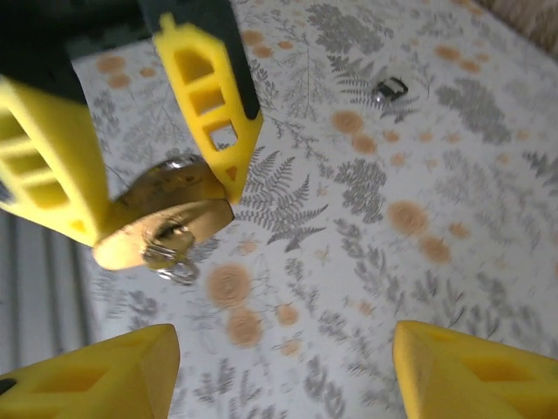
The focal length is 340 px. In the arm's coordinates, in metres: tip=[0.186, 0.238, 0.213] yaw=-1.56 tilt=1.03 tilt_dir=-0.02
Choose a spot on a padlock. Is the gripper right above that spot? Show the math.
Padlock: at (161, 205)
Spot straight below the gripper: (272, 401)
Gap right in the image ≈ -0.041 m
Gap up in the image ≈ 0.042 m
Image right, in the arm's axes = (cos(yaw), sin(yaw)) = (cos(-1.56), sin(-1.56)) = (0.011, -1.000)
Image up, in the arm's axes = (-sin(yaw), cos(yaw)) = (1.000, 0.011)
Move = gap right × image right + gap up × image up = -0.041 × (0.011, -1.000) + 0.042 × (1.000, 0.011) = (0.042, 0.041) m
Target = tip + move = (0.186, 0.238) + (0.042, 0.041) = (0.228, 0.279) m
Distance to move = √(0.042² + 0.041²) = 0.059 m
Lined up (within 0.02 m)? 0.059 ≥ 0.02, so no
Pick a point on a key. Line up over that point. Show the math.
Key: at (170, 247)
Spot straight below the gripper: (272, 401)
Gap right in the image ≈ -0.038 m
Gap up in the image ≈ 0.032 m
Image right, in the arm's axes = (cos(yaw), sin(yaw)) = (cos(-1.56), sin(-1.56)) = (0.011, -1.000)
Image up, in the arm's axes = (-sin(yaw), cos(yaw)) = (1.000, 0.011)
Move = gap right × image right + gap up × image up = -0.038 × (0.011, -1.000) + 0.032 × (1.000, 0.011) = (0.032, 0.038) m
Target = tip + move = (0.186, 0.238) + (0.032, 0.038) = (0.218, 0.276) m
Distance to move = √(0.032² + 0.038²) = 0.050 m
Lined up to begin with (within 0.02 m)? 0.050 ≥ 0.02, so no
